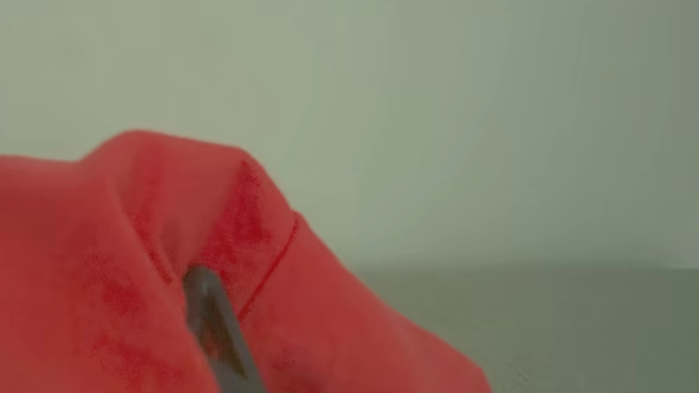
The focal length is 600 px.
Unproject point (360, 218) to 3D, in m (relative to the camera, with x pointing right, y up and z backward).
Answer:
(0.008, -0.017, -0.485)

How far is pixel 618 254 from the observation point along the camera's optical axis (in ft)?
2.148

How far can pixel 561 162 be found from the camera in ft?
1.784

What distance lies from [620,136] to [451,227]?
155mm

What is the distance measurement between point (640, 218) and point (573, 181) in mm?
117

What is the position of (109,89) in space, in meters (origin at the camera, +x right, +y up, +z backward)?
(-0.142, 0.066, -0.348)

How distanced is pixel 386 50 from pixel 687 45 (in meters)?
0.256

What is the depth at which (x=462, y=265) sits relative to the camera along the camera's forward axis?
0.544 meters

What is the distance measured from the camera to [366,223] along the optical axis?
0.491 m

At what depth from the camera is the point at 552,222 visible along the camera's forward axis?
58.4 cm

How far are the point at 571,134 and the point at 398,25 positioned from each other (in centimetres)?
19.6

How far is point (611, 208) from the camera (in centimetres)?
60.9

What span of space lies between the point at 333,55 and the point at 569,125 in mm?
220

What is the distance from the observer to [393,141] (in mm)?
459

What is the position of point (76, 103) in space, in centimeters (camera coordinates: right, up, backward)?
(-16.2, 5.9, -34.2)

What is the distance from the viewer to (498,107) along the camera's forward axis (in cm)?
48.4

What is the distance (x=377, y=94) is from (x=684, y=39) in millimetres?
250

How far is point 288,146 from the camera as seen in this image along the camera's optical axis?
16.62 inches
